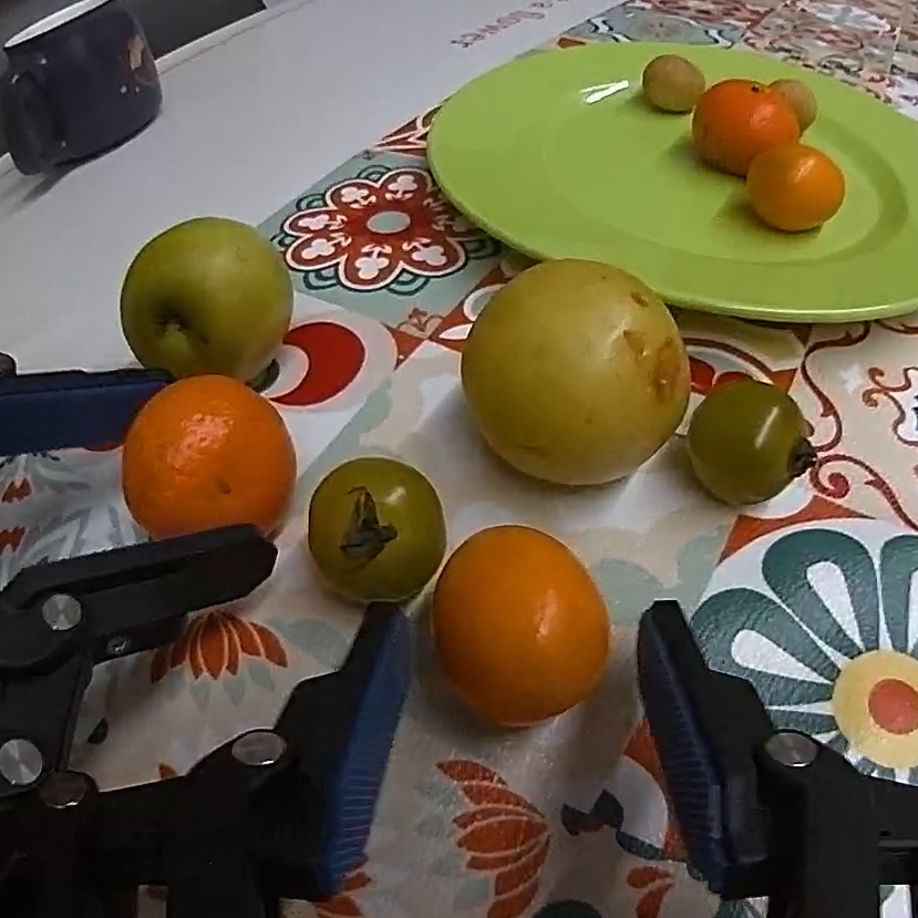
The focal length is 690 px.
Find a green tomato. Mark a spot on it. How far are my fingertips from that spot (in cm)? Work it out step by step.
Where the fingertips would meet: at (528, 623), depth ≈ 12.9 cm
Green tomato: at (375, 526), depth ≈ 12.6 cm
Ahead = object depth - fingertip depth = 12.6 - 12.9 = -0.3 cm
Right of the fingertips ≈ -2.9 cm
Down from the fingertips ≈ -1.9 cm
Total distance = sqrt(ahead^2 + right^2 + down^2) = sqrt((-0.3)^2 + (-2.9)^2 + (-1.9)^2) = 3.5 cm
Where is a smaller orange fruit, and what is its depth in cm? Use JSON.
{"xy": [521, 626], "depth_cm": 10.8}
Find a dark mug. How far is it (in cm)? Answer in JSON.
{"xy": [74, 83], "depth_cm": 27.1}
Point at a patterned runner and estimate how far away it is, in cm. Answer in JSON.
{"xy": [879, 671], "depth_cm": 12.6}
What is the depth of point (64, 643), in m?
0.084
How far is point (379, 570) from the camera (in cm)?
12.6
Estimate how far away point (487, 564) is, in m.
0.115
